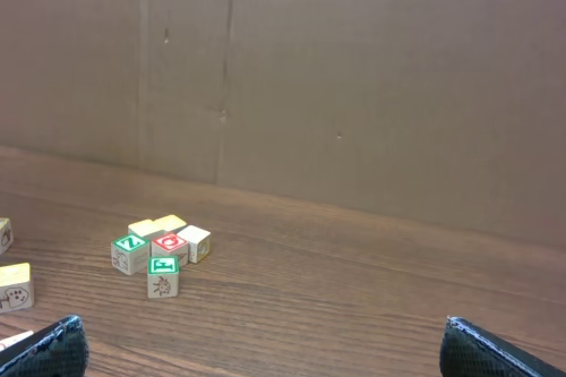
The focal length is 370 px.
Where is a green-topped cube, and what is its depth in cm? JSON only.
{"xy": [163, 271], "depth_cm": 37.0}
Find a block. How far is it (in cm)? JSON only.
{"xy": [11, 283], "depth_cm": 32.5}
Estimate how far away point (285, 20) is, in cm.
55.5
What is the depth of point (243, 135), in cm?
63.3
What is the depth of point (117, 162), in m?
0.69
